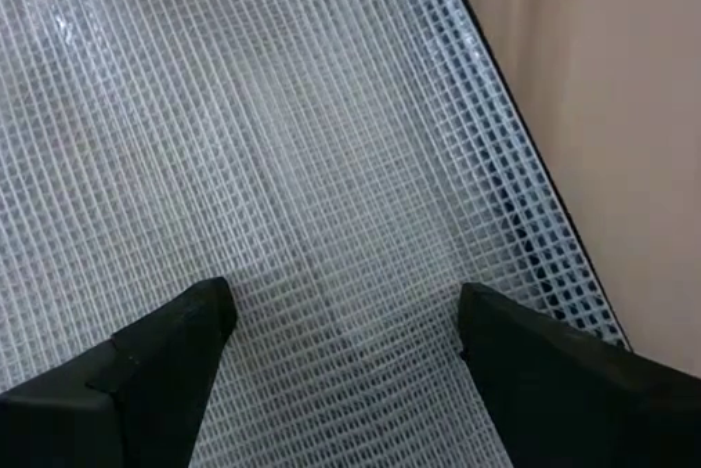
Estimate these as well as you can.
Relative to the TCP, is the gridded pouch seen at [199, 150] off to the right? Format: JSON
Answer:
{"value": false}
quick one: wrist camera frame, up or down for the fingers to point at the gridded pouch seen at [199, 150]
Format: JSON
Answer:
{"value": "up"}
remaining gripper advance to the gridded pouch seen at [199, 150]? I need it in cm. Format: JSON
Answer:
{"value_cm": 1.4}
